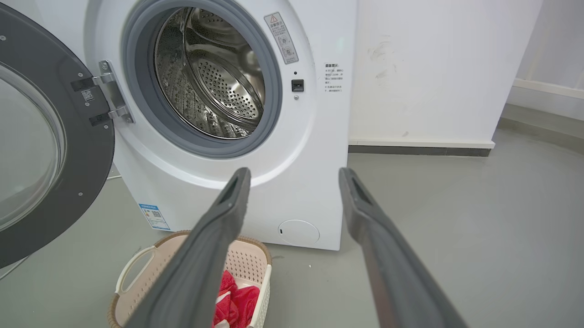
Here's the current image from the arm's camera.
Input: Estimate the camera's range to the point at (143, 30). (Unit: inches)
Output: 16.7
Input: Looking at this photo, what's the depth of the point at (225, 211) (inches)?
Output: 3.3
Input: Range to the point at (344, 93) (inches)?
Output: 15.5
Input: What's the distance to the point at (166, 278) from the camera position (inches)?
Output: 2.4
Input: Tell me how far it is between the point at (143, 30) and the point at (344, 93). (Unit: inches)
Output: 15.7
